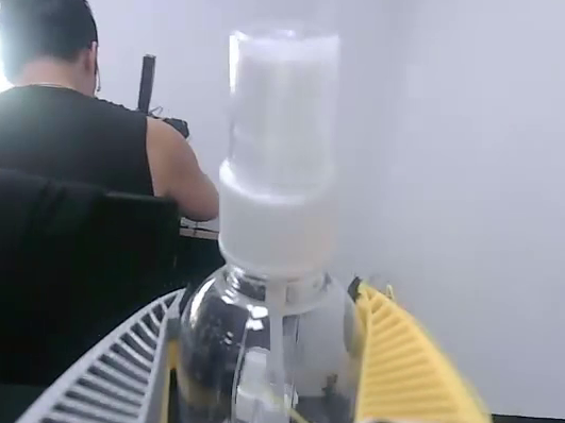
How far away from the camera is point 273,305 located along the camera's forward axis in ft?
0.341

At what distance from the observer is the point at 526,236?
971 millimetres

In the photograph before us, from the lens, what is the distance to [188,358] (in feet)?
0.368

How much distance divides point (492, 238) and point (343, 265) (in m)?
0.566

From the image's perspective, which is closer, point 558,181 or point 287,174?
point 287,174

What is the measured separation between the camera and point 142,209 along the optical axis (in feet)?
1.951

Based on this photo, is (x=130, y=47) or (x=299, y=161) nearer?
(x=299, y=161)

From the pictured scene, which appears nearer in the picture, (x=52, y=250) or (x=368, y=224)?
(x=52, y=250)

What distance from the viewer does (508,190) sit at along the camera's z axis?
1025mm

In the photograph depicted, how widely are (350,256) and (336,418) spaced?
141.6 cm

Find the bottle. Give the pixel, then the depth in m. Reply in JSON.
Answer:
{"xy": [270, 355], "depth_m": 0.104}

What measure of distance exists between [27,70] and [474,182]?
933 millimetres

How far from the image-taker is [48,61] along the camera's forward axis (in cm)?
81.3

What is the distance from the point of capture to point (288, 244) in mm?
95

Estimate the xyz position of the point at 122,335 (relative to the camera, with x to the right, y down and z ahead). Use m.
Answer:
(-0.035, 0.027, 0.103)

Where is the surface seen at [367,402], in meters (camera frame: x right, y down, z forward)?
(0.016, 0.036, 0.093)

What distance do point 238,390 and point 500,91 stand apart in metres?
1.125

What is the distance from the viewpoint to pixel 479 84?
1.128 m
